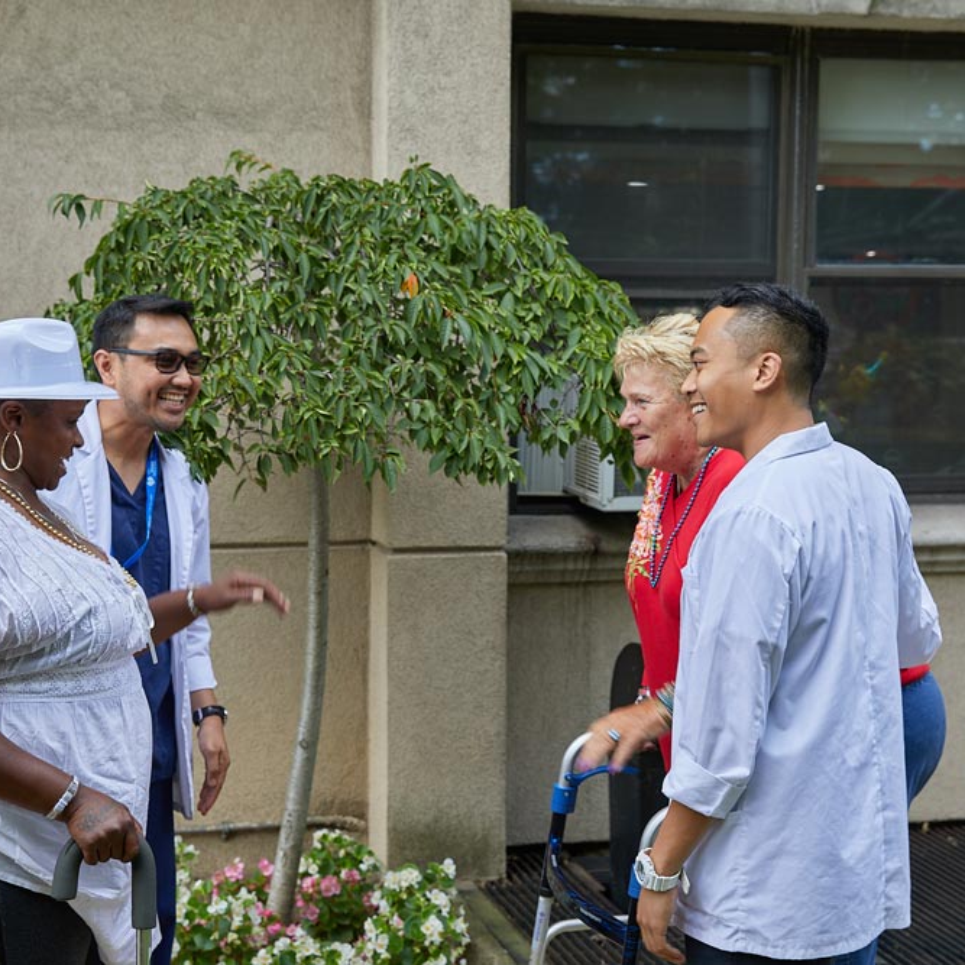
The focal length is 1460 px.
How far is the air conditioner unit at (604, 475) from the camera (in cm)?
560.2
